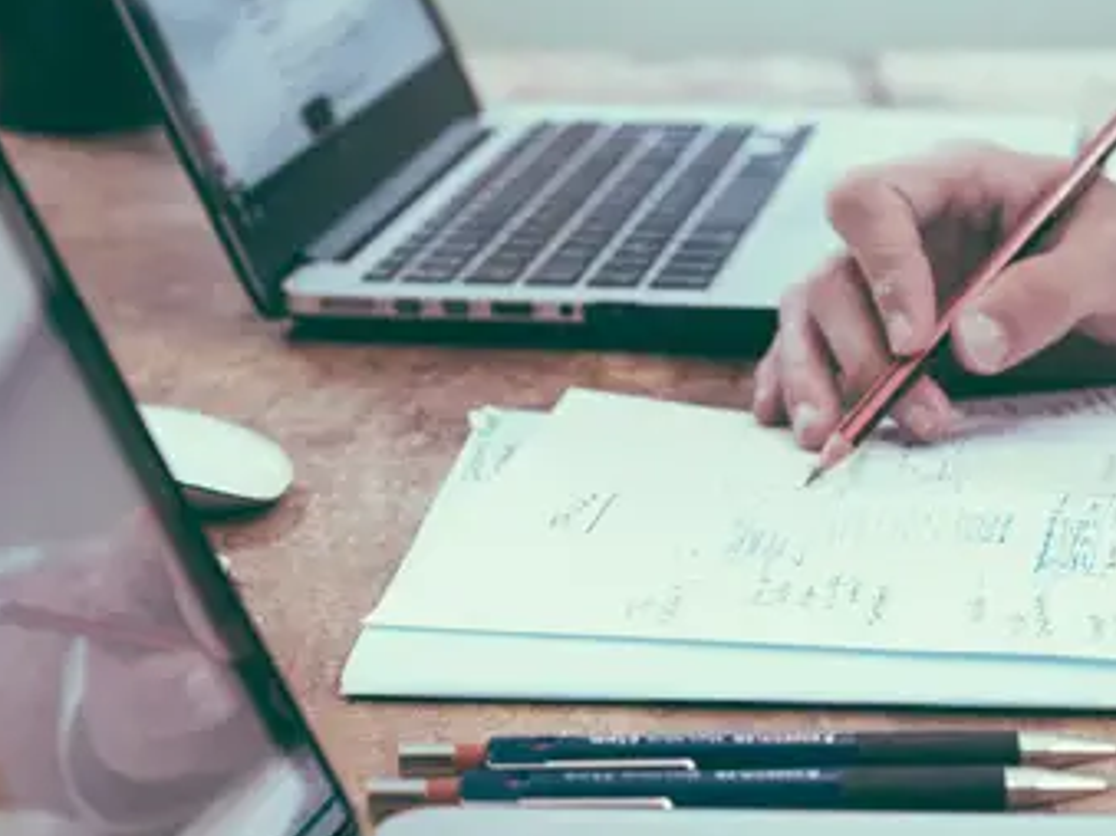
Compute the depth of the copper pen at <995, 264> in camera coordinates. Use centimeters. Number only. 98.9
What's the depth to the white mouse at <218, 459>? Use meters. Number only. 0.951
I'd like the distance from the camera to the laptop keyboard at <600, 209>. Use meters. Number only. 1.168
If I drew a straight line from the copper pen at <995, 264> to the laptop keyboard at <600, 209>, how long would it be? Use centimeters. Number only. 21.6
